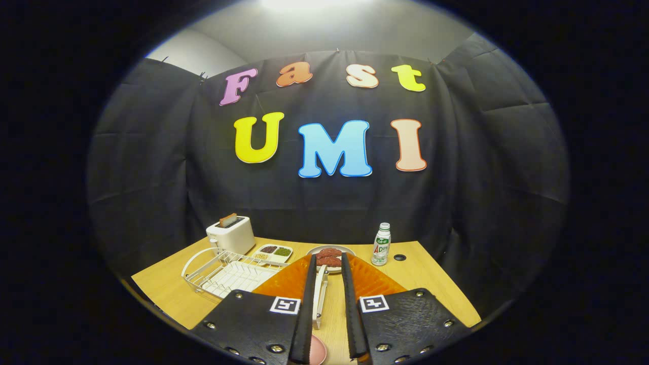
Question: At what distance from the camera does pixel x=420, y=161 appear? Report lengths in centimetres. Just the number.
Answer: 69.5

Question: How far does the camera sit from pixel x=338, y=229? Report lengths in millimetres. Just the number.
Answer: 767

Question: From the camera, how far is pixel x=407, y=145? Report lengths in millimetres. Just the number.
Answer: 695

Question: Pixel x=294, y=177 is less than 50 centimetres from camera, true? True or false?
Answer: False

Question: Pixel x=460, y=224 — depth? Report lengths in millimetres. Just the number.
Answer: 658

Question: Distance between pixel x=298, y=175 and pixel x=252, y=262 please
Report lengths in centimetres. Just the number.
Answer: 49.1

